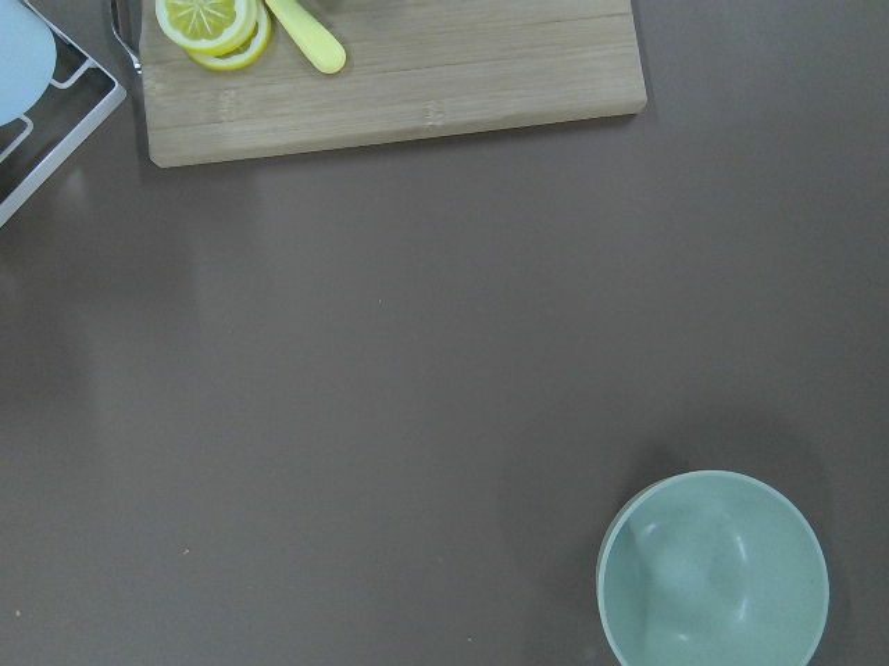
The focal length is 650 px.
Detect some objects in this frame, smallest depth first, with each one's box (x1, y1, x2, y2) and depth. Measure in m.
1. light blue plate: [0, 0, 56, 125]; 0.335 m
2. lemon slice: [186, 6, 272, 71]; 0.415 m
3. light green bowl: [596, 470, 829, 666]; 0.416 m
4. yellow-green handled knife: [265, 0, 346, 74]; 0.417 m
5. metal dish rack: [0, 1, 126, 226]; 0.427 m
6. wooden cutting board: [140, 0, 646, 166]; 0.427 m

